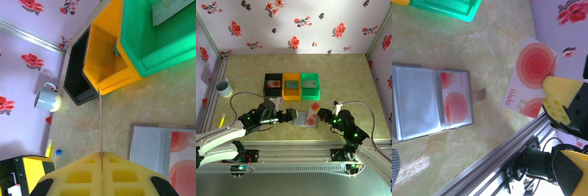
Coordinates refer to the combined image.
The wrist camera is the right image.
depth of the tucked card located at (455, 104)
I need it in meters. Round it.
I'd say 0.27 m.
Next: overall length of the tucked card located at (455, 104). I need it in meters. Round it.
It's 0.09 m long.
